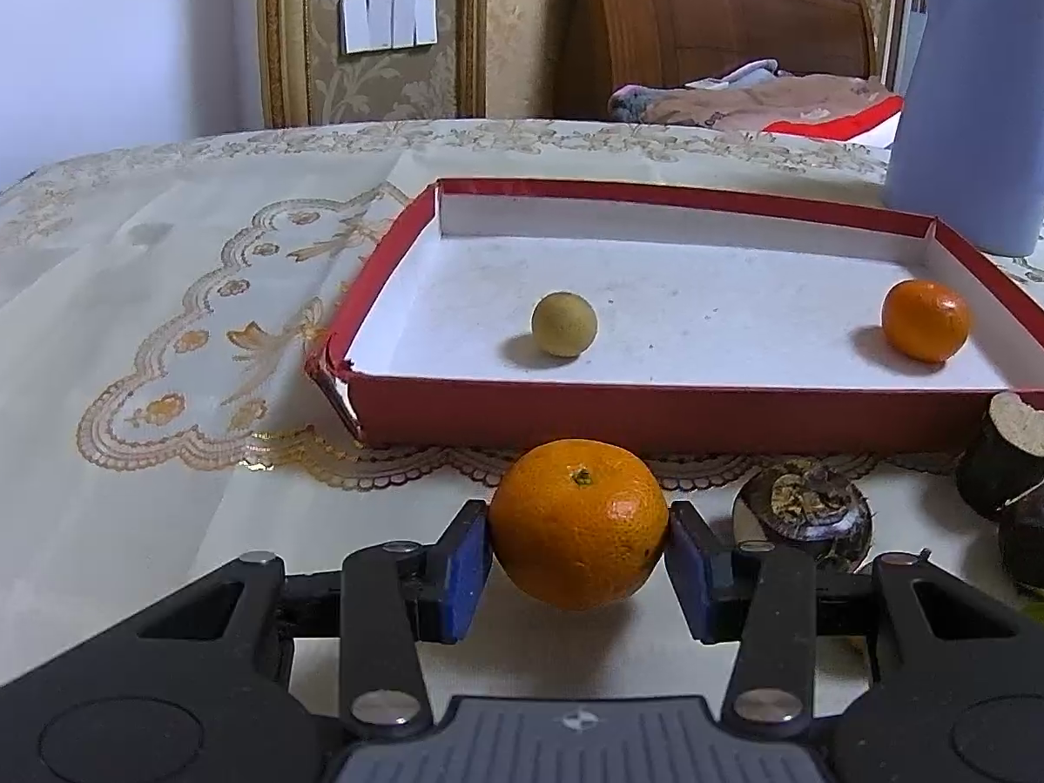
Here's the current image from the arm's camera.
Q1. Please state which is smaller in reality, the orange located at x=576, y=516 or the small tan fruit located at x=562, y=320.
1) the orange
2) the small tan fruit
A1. 2)

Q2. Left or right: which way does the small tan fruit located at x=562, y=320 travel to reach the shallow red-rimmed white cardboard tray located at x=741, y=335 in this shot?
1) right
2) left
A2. 1)

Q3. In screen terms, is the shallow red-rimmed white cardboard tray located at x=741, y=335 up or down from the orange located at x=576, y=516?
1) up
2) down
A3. 1)

